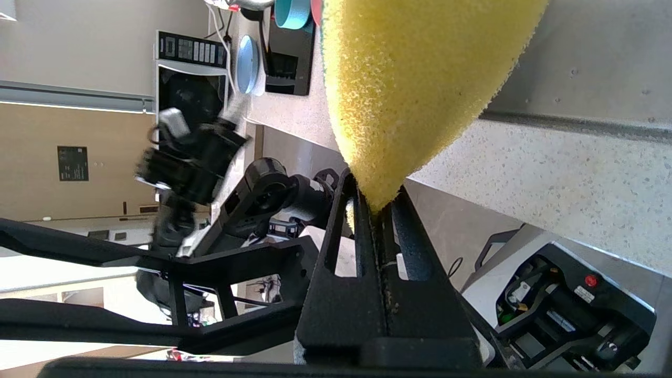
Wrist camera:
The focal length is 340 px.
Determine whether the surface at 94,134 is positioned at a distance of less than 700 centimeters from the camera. yes
